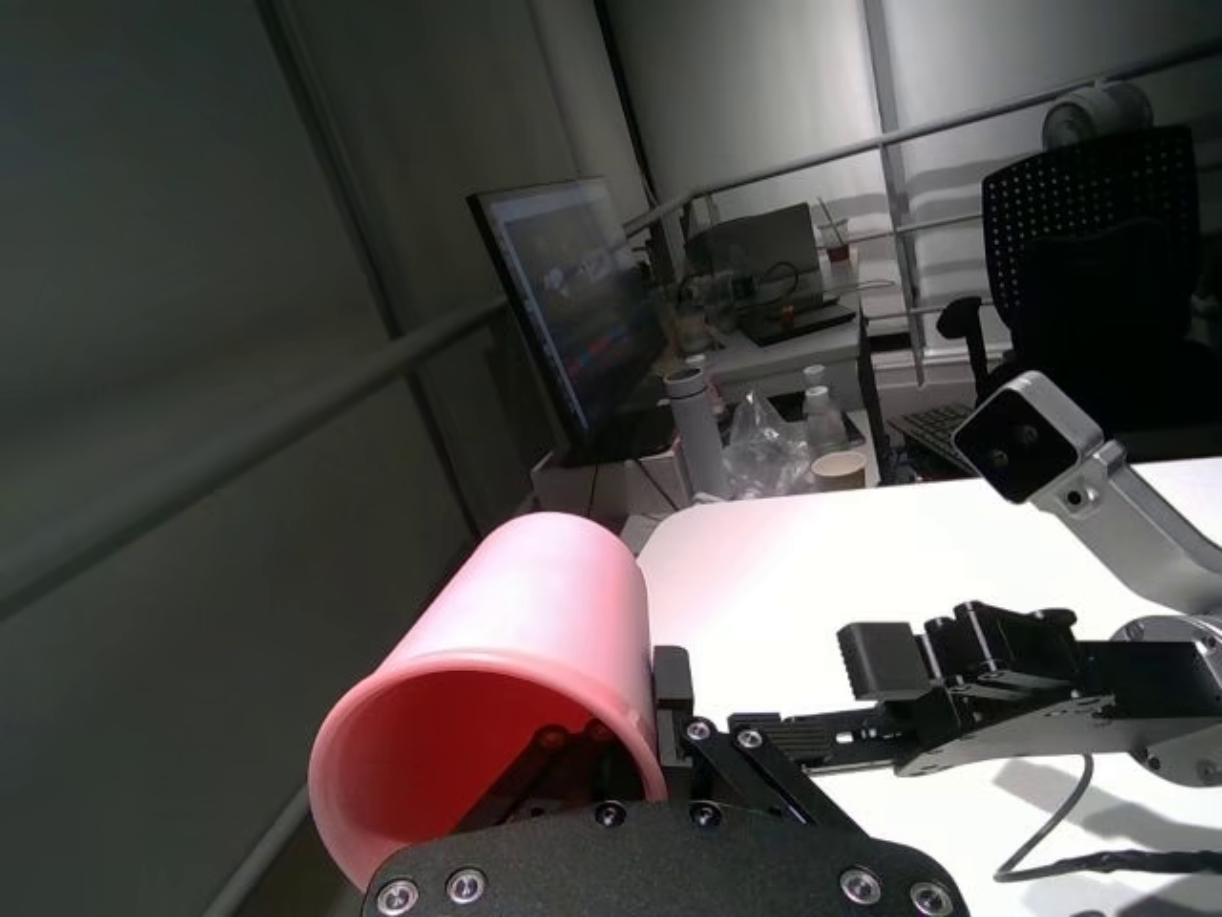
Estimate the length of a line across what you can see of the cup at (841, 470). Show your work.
Real size: about 6.9 cm
Opposite edges: (812, 473), (863, 469)
Apparent size = sqrt((863 - 812)^2 + (473 - 469)^2) = 51 px
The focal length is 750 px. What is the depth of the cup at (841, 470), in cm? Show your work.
Distance from the camera = focal length * real size / apparent size = 750 * 6.9 / 51 = 101.5 cm
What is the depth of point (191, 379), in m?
0.933
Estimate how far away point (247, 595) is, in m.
0.953
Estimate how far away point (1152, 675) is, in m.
0.237
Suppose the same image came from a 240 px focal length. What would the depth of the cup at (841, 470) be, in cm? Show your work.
Distance from the camera = focal length * real size / apparent size = 240 * 6.9 / 51 = 32.5 cm
